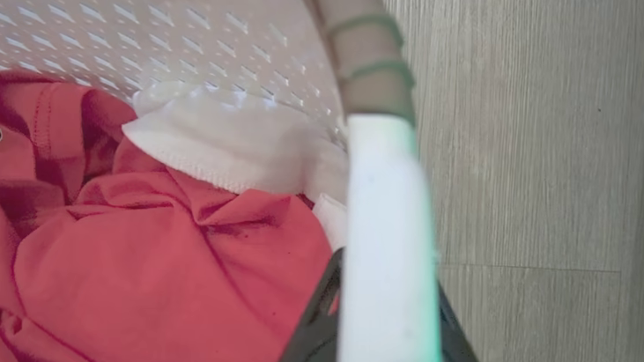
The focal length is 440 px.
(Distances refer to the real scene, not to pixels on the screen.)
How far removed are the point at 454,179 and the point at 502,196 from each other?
3.8 centimetres

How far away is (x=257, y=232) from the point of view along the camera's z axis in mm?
197

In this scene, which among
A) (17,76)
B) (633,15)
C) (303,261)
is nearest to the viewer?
(303,261)

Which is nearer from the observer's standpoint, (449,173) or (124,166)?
(124,166)

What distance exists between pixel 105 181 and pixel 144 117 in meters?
0.038

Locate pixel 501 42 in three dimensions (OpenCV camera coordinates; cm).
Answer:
(13.6, -10.5, 31.3)

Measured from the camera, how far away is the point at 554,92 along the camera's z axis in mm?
303

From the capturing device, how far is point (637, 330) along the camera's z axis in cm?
28.5

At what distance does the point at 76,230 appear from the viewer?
19.8 centimetres

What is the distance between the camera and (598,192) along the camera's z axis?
295 millimetres

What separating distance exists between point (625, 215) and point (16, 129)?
372 millimetres

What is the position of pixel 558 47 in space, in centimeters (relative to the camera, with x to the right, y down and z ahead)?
(17.5, -10.0, 30.3)

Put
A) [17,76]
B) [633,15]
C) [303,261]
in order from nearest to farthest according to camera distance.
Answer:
[303,261] < [17,76] < [633,15]

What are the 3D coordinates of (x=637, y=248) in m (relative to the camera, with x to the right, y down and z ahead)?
(0.228, 0.049, 0.287)

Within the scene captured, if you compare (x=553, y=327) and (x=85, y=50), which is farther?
(x=553, y=327)

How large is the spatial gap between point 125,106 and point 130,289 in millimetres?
89

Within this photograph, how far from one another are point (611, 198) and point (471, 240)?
106 millimetres

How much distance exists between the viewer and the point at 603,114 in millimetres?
294

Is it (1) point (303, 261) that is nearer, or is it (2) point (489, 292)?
(1) point (303, 261)

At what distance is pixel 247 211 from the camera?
0.193 meters

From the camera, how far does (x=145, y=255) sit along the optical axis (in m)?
0.193

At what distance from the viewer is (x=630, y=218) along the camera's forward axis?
288mm

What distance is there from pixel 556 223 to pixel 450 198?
0.080 meters
